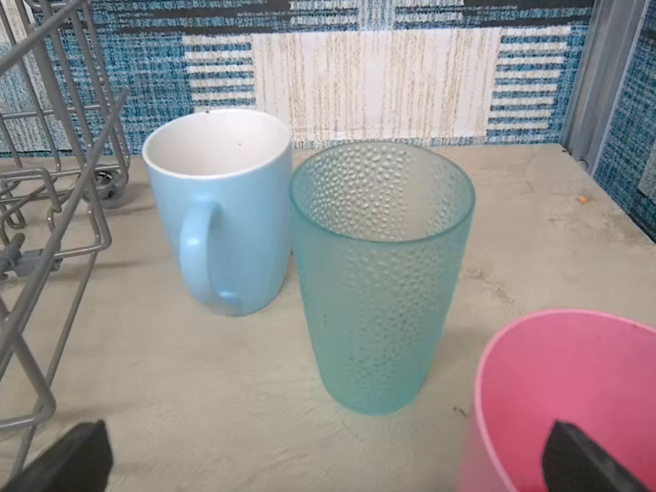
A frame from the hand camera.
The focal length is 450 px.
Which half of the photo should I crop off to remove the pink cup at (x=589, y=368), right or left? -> Right.
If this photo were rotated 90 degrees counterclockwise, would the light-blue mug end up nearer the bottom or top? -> Bottom.
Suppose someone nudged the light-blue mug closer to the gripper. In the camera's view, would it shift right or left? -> Right.
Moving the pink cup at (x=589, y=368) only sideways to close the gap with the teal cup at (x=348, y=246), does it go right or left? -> Left.
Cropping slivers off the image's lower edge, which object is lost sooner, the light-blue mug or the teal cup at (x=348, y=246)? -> The teal cup.
